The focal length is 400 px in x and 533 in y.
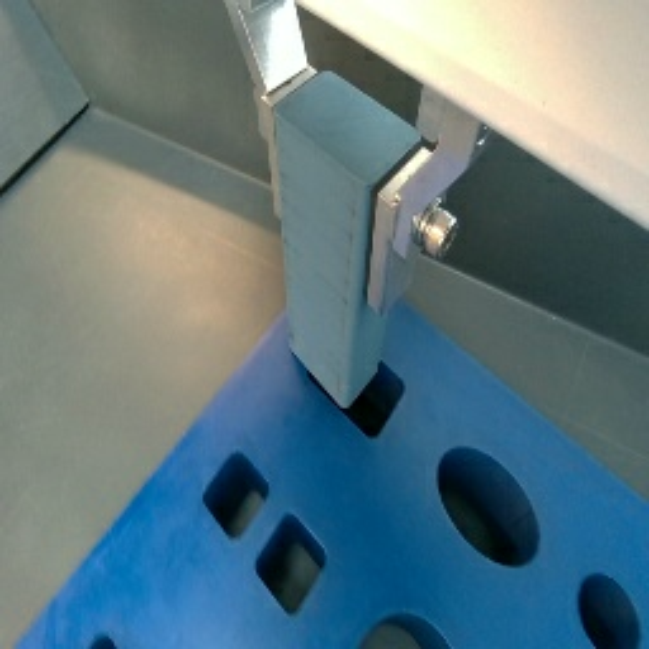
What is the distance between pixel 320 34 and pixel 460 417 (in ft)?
0.593

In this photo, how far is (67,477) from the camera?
22.6 cm

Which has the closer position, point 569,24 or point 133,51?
point 569,24

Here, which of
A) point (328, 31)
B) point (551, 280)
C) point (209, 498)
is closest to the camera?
point (209, 498)

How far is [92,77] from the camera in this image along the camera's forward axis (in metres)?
0.352

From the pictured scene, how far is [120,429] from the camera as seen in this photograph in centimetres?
23.8

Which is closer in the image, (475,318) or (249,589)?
(249,589)

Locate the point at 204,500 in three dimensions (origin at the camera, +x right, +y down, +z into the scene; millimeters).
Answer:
(-50, 58, 173)

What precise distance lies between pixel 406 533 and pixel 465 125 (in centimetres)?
12.5

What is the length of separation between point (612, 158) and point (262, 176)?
0.944ft

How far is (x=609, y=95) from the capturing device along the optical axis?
0.200ft

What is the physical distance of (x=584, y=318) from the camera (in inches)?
10.24

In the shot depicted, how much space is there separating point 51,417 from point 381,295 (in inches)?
8.74

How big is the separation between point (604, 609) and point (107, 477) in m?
0.251

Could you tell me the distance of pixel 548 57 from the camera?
64mm

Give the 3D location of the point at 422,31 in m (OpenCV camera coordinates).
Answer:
(0.020, -0.042, 0.075)

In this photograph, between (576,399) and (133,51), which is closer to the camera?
(576,399)

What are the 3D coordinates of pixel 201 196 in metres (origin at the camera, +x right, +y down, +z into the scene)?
(-0.094, -0.078, 0.321)

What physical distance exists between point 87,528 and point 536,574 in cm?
22.1

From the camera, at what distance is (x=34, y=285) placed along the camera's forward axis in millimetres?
285

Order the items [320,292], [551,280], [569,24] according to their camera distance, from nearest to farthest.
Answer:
[569,24] → [320,292] → [551,280]

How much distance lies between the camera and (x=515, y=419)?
7.29 inches

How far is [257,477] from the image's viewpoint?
18.6 cm
